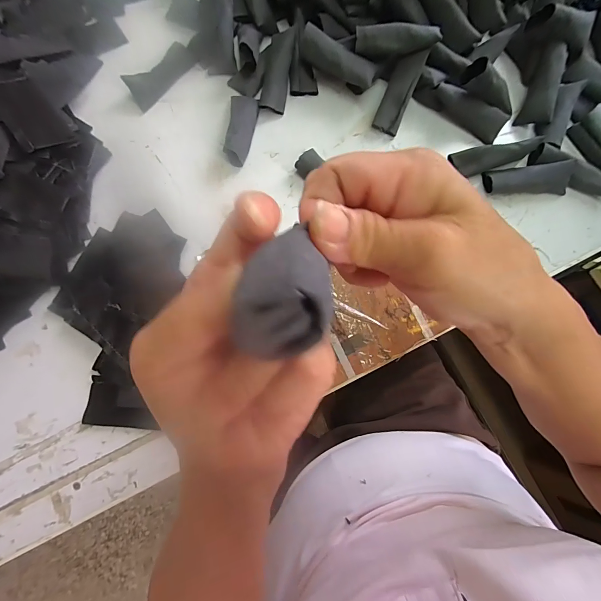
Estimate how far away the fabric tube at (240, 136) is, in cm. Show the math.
Edge pixels: (246, 96), (234, 166)
Real span ≈ 9.5 cm
Span in pixels = √((246 - 234)² + (166 - 96)²) = 71 px
Focal length ≈ 320 px
Depth = focal length · real span / span in pixels = 320 · 9.5 / 71 = 42.8 cm
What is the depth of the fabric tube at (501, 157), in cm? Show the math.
Edge pixels: (453, 166), (543, 139)
Real span ≈ 12.4 cm
Span in pixels = √((543 - 453)² + (166 - 139)²) = 94 px
Depth = focal length · real span / span in pixels = 320 · 12.4 / 94 = 42.2 cm
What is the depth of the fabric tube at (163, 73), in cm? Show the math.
Edge pixels: (131, 96), (195, 56)
Real span ≈ 10.4 cm
Span in pixels = √((195 - 131)² + (96 - 56)²) = 75 px
Depth = focal length · real span / span in pixels = 320 · 10.4 / 75 = 44.4 cm
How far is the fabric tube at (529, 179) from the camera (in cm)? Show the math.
Edge pixels: (483, 186), (573, 172)
Real span ≈ 11.8 cm
Span in pixels = √((573 - 483)² + (186 - 172)²) = 91 px
Depth = focal length · real span / span in pixels = 320 · 11.8 / 91 = 41.5 cm
